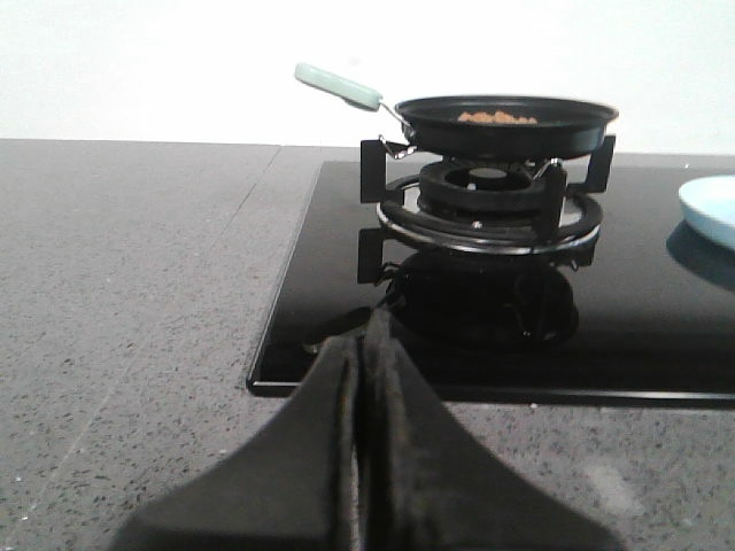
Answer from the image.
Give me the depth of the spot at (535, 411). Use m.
~0.242 m
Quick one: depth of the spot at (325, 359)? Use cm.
~10.0 cm
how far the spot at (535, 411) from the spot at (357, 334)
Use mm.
~93 mm
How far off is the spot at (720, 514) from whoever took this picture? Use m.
~0.194 m
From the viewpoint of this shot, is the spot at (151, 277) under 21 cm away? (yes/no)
No
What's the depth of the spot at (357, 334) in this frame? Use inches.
~11.4 in
